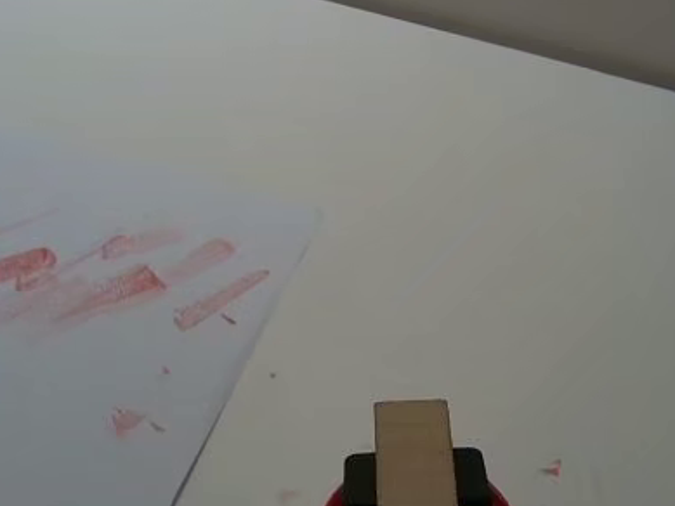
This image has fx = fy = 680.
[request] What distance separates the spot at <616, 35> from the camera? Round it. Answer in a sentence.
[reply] In camera coordinates, the spot at <616, 35> has a depth of 37 cm.
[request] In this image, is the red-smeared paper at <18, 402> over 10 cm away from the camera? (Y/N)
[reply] Y
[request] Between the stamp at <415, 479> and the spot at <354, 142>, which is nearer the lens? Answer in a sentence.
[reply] Checking the spot at <354, 142> against the stamp at <415, 479>, the one with less depth is the stamp at <415, 479>.
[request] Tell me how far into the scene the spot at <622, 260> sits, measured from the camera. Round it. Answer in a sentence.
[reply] Seen from the camera, the spot at <622, 260> lies at a depth of 28 cm.
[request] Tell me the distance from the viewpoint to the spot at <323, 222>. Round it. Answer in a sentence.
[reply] In this image, the depth of the spot at <323, 222> is roughly 30 cm.
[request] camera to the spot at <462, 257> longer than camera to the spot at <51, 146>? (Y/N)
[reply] N
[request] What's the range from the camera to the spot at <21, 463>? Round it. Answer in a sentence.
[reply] In camera coordinates, the spot at <21, 463> has a depth of 24 cm.
